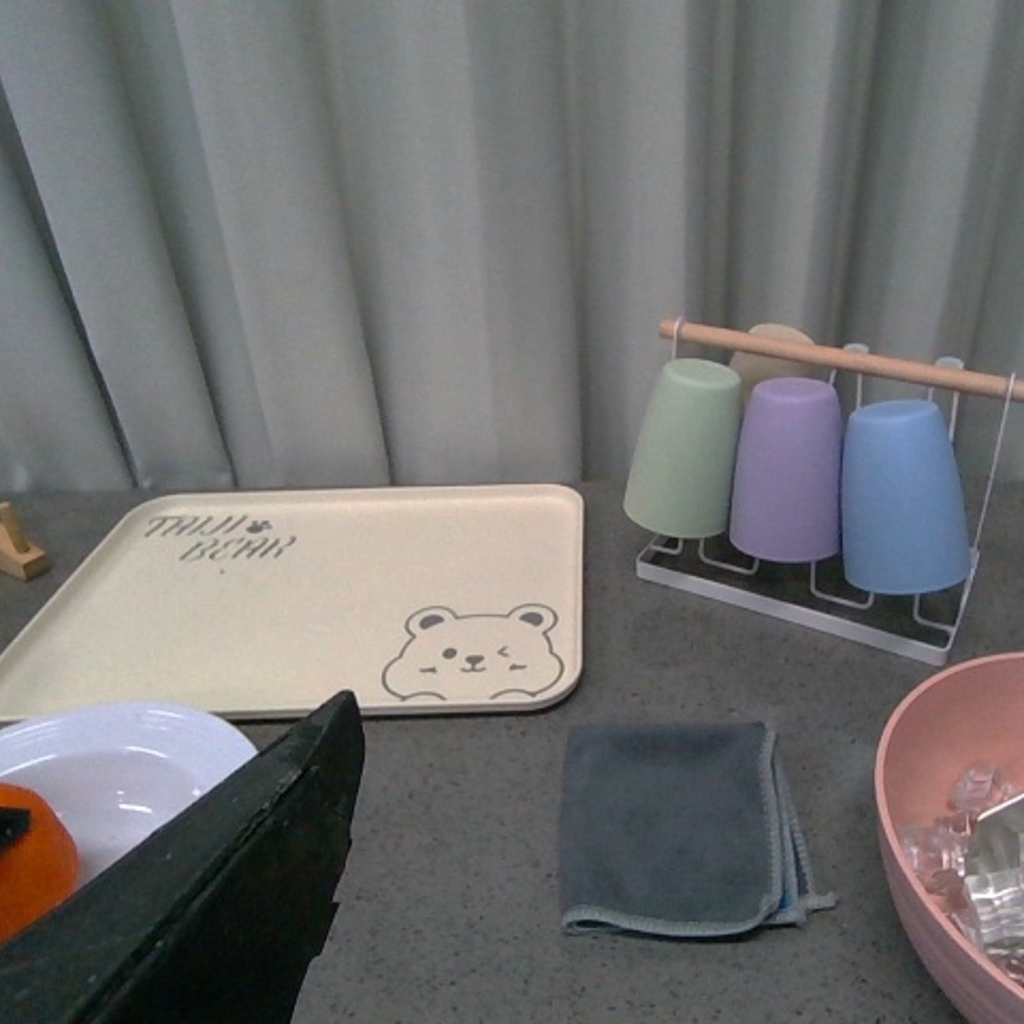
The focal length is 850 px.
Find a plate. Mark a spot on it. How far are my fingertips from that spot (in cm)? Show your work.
Where the fingertips would meet: at (695, 713), depth ≈ 10.0 cm
Plate: at (417, 598), depth ≈ 62.8 cm
Forward = object depth − fingertip depth = 62.8 − 10.0 = 52.8 cm
Right of the fingertips ≈ -16.4 cm
Down from the fingertips ≈ 3.4 cm
Straight-line distance = √(forward² + right² + down²) = √(52.8² + (-16.4)² + 3.4²) = 55.4 cm
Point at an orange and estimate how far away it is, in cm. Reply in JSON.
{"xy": [26, 880], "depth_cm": 36.3}
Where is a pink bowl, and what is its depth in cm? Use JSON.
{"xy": [995, 709], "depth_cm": 42.1}
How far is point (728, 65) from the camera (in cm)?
64.9
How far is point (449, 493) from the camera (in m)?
0.76
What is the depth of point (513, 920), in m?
0.40
